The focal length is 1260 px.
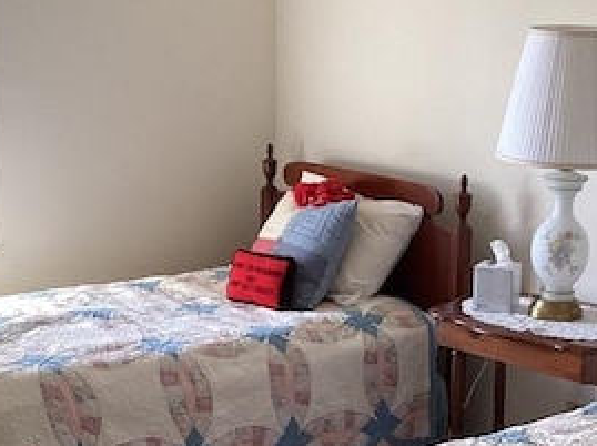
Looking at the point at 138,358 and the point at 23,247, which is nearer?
the point at 138,358

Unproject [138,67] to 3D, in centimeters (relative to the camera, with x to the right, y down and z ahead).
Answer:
(-54, -52, 442)

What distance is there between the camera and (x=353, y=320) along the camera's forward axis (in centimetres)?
376

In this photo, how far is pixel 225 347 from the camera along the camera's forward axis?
3.46m

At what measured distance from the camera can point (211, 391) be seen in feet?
11.1

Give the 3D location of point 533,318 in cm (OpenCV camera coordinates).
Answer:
(65, 26, 343)

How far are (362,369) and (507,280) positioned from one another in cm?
50

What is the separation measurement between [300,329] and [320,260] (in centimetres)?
31

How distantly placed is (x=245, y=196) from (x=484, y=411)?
129 centimetres

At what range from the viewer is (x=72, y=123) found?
430cm

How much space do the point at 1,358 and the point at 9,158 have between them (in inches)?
41.8

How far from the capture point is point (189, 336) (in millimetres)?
3517

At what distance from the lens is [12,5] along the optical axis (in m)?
4.12

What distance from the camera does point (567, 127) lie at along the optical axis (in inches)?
127

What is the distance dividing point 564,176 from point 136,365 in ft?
4.08

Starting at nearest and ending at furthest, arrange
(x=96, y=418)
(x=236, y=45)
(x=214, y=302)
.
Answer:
1. (x=96, y=418)
2. (x=214, y=302)
3. (x=236, y=45)

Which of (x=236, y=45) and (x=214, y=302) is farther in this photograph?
(x=236, y=45)

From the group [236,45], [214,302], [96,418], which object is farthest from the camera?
[236,45]

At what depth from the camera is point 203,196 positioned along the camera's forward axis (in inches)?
183

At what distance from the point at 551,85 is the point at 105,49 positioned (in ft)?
5.56

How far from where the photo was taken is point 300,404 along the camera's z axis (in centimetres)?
353

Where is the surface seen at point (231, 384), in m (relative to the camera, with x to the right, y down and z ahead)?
(-0.18, 0.44, 3.40)

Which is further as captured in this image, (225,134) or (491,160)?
(225,134)
